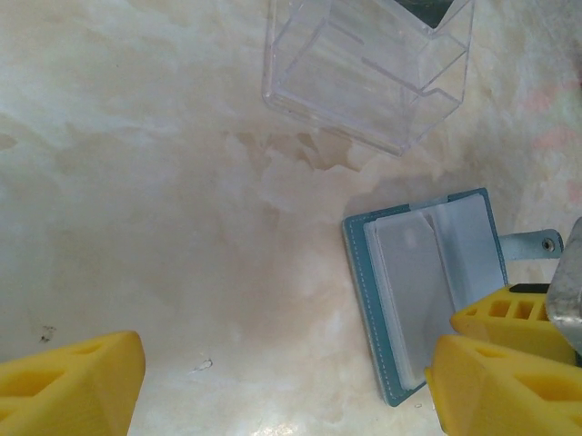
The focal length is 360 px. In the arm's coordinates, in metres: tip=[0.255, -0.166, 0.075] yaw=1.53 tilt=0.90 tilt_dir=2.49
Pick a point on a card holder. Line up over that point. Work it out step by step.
Card holder: pixel (427, 291)
Where the gripper would land: (196, 335)
Gap right in the image ≈ 0.136 m
Gap up in the image ≈ 0.021 m
Image right, in the arm's axes = (cos(yaw), sin(yaw)) = (cos(1.53), sin(1.53)) = (0.041, 0.999)
Image up, in the arm's axes = (-sin(yaw), cos(yaw)) = (-0.999, 0.041)
Move = gap right × image right + gap up × image up = 0.136 × (0.041, 0.999) + 0.021 × (-0.999, 0.041) = (-0.015, 0.137) m
New position = tip + move = (0.255, -0.166) + (-0.015, 0.137) = (0.240, -0.029) m
Distance to move = √((-0.015)² + 0.137²) = 0.138 m
Lined up before the move (within 0.02 m)? 0.138 ≥ 0.02, so no
